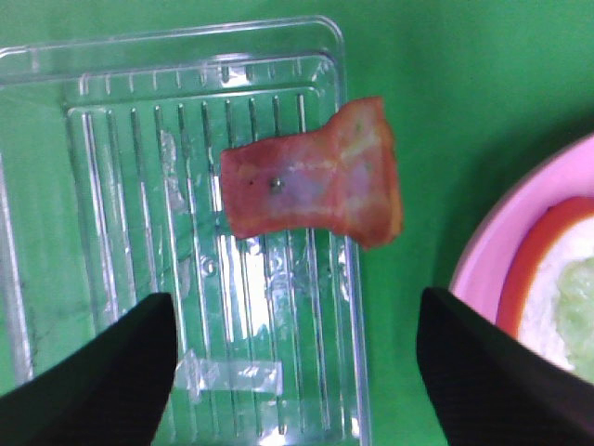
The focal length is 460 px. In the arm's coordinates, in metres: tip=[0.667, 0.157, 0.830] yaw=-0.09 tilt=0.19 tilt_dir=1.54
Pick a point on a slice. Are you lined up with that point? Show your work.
Slice: at (316, 194)
Where the gripper would land: (293, 234)
Gap right in the image ≈ 0.010 m
Gap up in the image ≈ 0.020 m
Image right, in the arm's axes = (cos(yaw), sin(yaw)) = (cos(-0.09), sin(-0.09)) = (0.996, -0.090)
Image up, in the arm's axes = (-sin(yaw), cos(yaw)) = (0.090, 0.996)
Move = gap right × image right + gap up × image up = 0.010 × (0.996, -0.090) + 0.020 × (0.090, 0.996) = (0.012, 0.019) m
Target = tip + move = (0.667, 0.157) + (0.012, 0.019) = (0.679, 0.176) m
Length of the move = √(0.012² + 0.019²) = 0.022 m
Lined up (within 0.02 m)? 0.022 ≥ 0.02, so no
